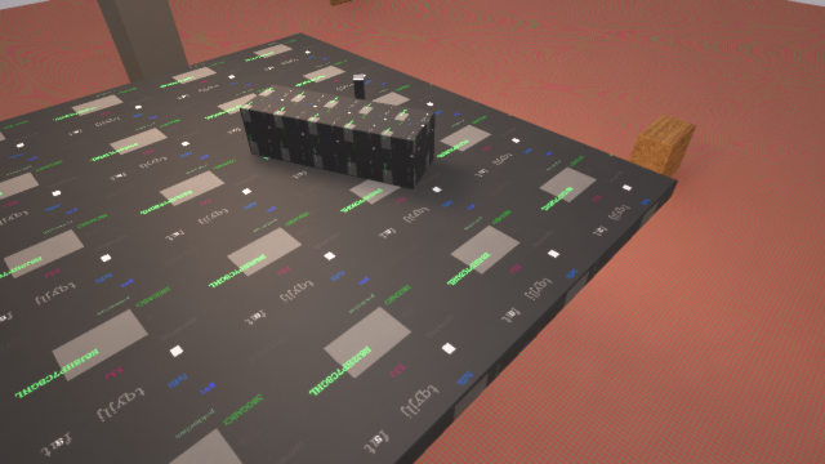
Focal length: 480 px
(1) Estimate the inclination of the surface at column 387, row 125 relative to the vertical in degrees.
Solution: 90
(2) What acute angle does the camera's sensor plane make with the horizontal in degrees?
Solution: 49
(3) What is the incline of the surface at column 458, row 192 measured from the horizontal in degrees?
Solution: 0
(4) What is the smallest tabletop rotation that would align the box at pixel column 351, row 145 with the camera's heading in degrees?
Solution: 68
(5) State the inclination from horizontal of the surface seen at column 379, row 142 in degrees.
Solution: 90
